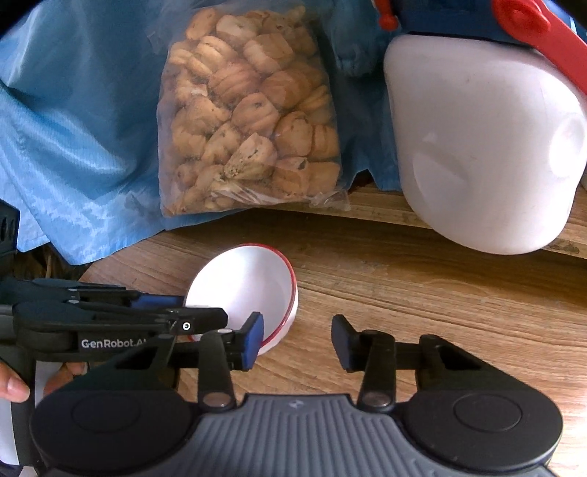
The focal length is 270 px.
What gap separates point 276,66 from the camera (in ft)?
0.446

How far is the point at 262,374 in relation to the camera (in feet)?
0.588

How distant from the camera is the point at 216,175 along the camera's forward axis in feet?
0.538

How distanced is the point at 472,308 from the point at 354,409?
15.9 centimetres

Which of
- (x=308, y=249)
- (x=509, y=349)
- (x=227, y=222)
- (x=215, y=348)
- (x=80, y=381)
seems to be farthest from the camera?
(x=227, y=222)

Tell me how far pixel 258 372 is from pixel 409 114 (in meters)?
0.184

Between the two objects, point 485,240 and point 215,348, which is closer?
point 215,348

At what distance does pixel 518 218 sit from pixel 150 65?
35.4cm

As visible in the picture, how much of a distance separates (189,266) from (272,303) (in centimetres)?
15.4

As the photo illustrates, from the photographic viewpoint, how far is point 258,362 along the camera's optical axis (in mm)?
188

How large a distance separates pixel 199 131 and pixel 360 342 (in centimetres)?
15.6

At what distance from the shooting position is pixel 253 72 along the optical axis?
135 millimetres

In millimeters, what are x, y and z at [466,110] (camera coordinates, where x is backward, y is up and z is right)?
(-74, 52, 61)

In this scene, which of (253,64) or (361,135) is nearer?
(253,64)

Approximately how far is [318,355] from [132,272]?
0.928 feet

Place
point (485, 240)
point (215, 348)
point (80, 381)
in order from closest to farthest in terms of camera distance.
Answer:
point (80, 381), point (215, 348), point (485, 240)

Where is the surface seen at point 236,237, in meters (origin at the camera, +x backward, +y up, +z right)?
(-0.301, 0.018, -0.069)

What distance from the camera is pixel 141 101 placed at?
25.6cm

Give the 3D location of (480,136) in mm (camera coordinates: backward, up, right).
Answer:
(-76, 43, 67)

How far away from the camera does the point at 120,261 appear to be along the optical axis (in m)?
0.356

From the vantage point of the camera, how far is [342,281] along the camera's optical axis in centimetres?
21.7

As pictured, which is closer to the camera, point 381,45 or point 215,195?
point 381,45

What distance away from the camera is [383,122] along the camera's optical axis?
162mm
